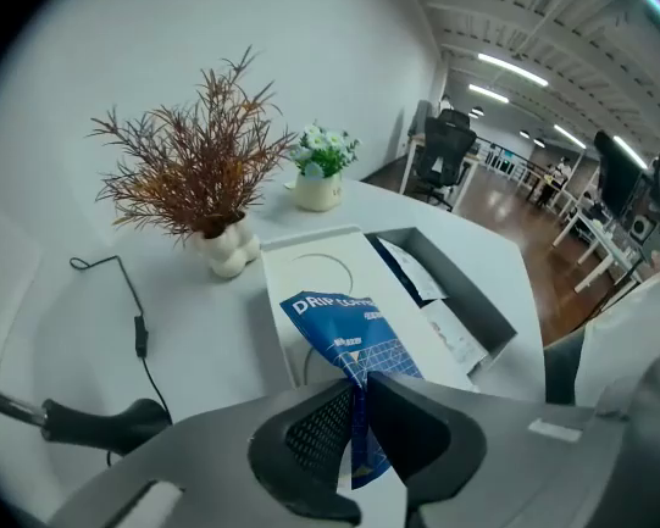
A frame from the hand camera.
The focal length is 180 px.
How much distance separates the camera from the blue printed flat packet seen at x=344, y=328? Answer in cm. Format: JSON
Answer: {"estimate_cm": 11.7}
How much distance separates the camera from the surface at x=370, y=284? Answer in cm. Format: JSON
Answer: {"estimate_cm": 19.1}
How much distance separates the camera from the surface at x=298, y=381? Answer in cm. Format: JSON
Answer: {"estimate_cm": 13.0}
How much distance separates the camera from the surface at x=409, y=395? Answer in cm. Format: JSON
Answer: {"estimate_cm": 6.2}
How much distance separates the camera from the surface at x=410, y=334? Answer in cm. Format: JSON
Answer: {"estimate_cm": 15.0}
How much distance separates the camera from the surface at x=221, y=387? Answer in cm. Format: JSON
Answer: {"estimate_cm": 17.0}
